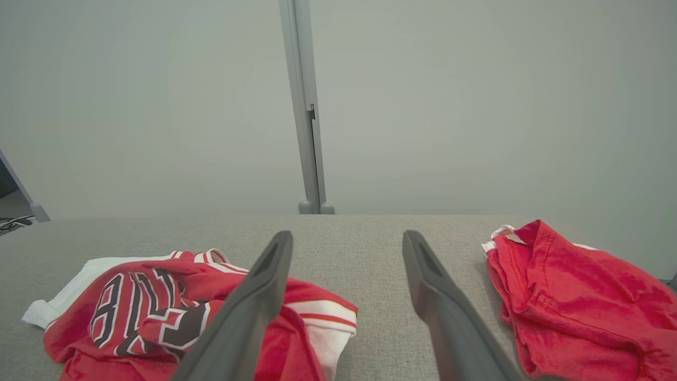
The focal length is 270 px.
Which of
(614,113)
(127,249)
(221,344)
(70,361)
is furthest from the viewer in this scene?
(614,113)

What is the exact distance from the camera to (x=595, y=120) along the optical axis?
0.59 meters

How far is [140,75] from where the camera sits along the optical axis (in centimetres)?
70.1

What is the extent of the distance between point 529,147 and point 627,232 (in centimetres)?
38.0

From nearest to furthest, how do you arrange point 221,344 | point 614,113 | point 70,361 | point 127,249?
point 221,344 < point 70,361 < point 127,249 < point 614,113

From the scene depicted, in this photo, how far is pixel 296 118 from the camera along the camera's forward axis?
70.3 centimetres

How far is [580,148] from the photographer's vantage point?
2.020 feet

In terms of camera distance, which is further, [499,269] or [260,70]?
[260,70]

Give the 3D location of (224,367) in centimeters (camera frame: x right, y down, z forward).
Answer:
(-2.5, 3.8, 5.6)

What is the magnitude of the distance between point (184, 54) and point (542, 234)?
789mm

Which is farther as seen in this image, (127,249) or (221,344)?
(127,249)

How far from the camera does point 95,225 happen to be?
0.49 metres

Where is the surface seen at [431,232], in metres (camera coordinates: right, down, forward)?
(0.134, 0.062, 0.397)

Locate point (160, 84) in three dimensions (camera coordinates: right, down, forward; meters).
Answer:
(-0.449, -0.266, 0.706)

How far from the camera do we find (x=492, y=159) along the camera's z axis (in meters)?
0.66

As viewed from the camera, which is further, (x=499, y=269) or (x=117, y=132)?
(x=117, y=132)

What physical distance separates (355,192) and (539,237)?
50.6 cm

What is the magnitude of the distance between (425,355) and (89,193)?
1.11 metres

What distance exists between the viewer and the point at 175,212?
0.87 m

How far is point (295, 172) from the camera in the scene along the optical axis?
0.77 m

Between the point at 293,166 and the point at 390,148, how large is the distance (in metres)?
0.27

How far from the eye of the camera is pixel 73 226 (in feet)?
1.64

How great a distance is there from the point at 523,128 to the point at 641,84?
0.777ft
